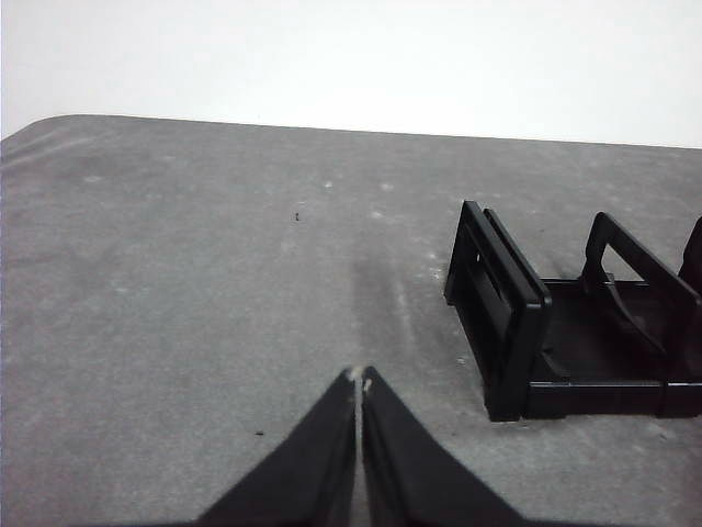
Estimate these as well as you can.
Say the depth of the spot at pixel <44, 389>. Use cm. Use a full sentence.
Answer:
The estimated depth of the spot at pixel <44, 389> from the camera is 27.4 cm.
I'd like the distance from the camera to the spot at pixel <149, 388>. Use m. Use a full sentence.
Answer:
In this image, the depth of the spot at pixel <149, 388> is roughly 0.280 m.
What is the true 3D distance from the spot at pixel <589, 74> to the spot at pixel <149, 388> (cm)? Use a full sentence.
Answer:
The spot at pixel <149, 388> lies at a distance from the spot at pixel <589, 74> of about 69.8 cm.
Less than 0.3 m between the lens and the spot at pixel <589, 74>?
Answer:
no
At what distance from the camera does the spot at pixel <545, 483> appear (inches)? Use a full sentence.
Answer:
From where the picture was taken, the spot at pixel <545, 483> is about 9.6 in away.
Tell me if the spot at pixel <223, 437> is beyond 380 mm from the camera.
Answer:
no
